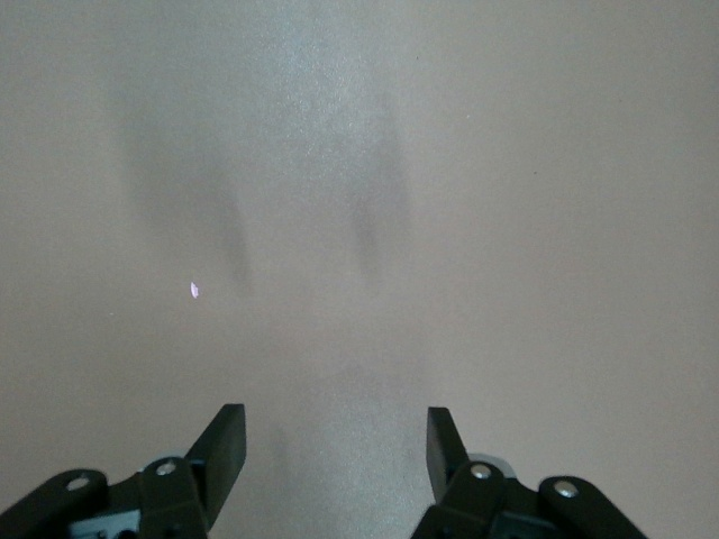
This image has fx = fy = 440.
Q: Distance, the spot at pixel x=100, y=358 to the spot at pixel x=625, y=370 (centimetres)?
A: 31 cm.
Q: From this vantage point, how far off is the spot at pixel x=657, y=491 (centimetres)?
A: 27 cm.
Q: Say whether the spot at pixel x=100, y=358 is located less than 40 cm from the camera that shot this. (yes/no)
A: Yes.
Q: depth from camera for the spot at pixel x=307, y=476
Report lengths in centimetres.
A: 25 cm.
